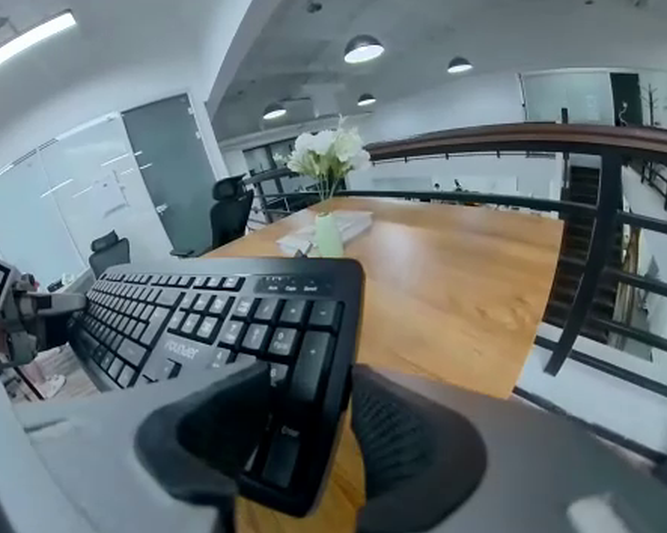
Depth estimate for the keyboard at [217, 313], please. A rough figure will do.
approximately 12 cm
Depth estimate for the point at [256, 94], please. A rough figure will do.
approximately 432 cm
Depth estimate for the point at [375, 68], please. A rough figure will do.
approximately 468 cm
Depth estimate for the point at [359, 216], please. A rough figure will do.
approximately 71 cm
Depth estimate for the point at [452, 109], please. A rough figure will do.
approximately 460 cm
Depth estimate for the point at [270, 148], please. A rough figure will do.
approximately 545 cm
